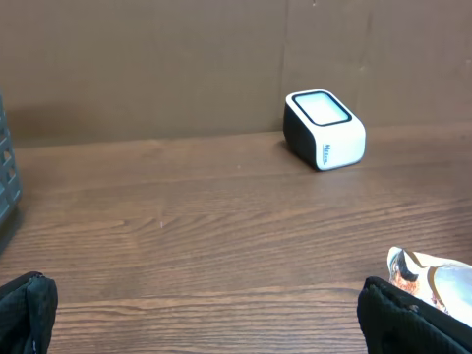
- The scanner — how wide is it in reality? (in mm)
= 125
